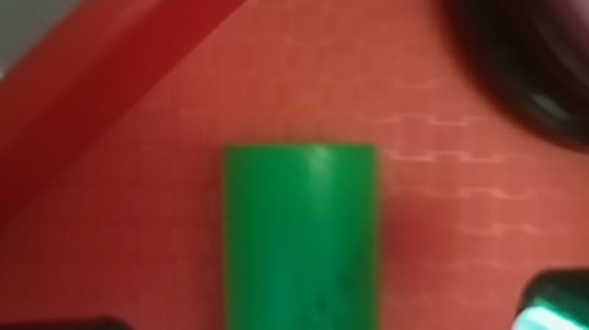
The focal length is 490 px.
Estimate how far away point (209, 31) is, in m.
0.098
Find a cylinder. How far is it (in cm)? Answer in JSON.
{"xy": [300, 203], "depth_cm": 7.6}
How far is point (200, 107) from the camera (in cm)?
9.8
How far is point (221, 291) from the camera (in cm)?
9.9
